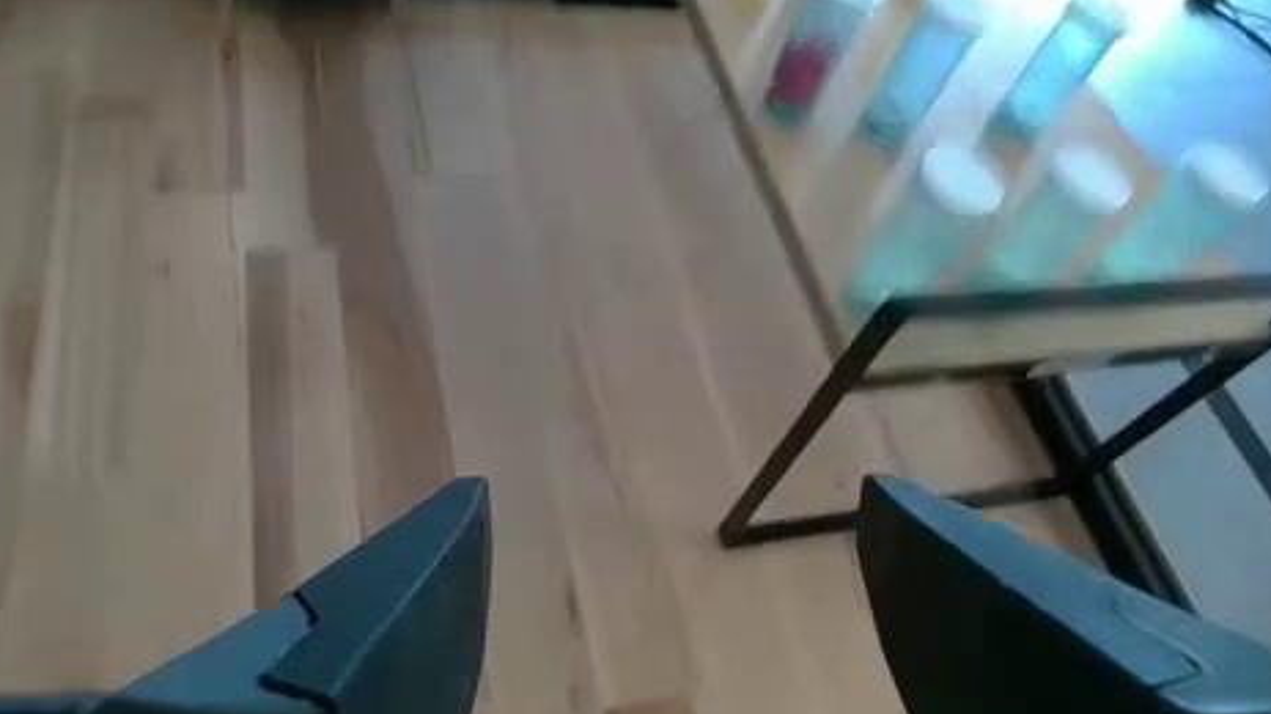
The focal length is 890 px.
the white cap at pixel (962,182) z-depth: 284 mm
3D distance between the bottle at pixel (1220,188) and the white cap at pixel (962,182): 91 mm
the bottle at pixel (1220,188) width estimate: 26 mm
